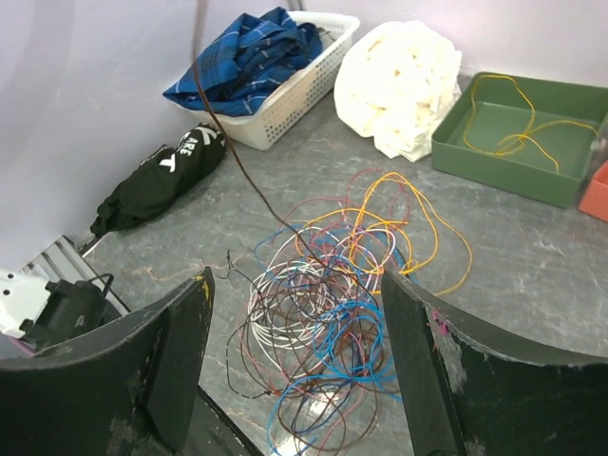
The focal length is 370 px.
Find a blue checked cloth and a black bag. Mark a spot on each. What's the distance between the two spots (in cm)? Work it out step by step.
Blue checked cloth: pixel (258, 52), depth ≈ 60.4 cm
Black bag: pixel (172, 170), depth ≈ 66.3 cm
Offset across the image ≈ 24.5 cm
Depth offset = 66.3 − 60.4 = 5.9 cm
Straight-line distance = √(offset across the image² + depth offset²) = √(24.5² + 5.9²) = 25.2 cm
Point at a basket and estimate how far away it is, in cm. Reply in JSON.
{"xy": [258, 130], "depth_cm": 66.0}
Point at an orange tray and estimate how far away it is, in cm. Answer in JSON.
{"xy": [594, 203], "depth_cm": 45.4}
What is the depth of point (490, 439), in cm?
6.8
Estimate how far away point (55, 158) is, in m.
0.655
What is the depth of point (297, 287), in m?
0.518
